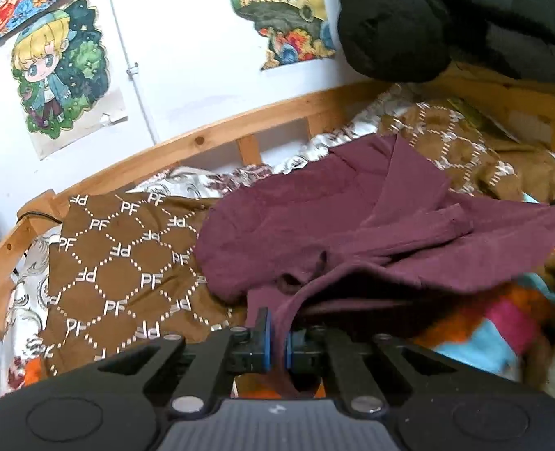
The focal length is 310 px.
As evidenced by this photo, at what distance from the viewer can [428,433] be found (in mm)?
43

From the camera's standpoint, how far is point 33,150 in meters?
0.544

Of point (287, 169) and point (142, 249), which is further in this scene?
point (287, 169)

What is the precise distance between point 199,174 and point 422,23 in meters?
0.571

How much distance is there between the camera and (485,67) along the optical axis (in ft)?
1.611

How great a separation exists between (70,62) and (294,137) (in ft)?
1.974

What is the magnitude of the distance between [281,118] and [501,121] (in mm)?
547

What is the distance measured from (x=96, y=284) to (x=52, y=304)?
7.4 cm

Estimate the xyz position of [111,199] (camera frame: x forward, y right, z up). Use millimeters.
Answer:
(499, -304, 51)

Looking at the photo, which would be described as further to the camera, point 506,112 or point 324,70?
point 324,70

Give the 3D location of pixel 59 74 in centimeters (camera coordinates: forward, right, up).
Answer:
(51.1, -50.7, 36.1)

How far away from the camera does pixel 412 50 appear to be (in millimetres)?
473

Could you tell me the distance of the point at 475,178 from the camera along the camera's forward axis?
0.444m

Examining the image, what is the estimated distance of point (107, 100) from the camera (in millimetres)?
588

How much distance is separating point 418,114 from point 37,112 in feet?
2.846

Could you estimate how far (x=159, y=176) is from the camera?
0.633m

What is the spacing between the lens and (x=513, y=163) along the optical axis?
42.2 cm

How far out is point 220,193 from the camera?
2.120ft

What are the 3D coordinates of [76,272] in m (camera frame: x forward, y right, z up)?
(0.368, -0.292, -0.064)

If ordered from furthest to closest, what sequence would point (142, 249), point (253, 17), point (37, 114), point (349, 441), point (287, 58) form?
1. point (287, 58)
2. point (253, 17)
3. point (37, 114)
4. point (142, 249)
5. point (349, 441)

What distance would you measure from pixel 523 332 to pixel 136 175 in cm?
73.3

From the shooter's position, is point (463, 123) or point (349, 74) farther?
point (349, 74)

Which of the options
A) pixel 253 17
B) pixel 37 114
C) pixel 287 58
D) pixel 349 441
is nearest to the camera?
pixel 349 441
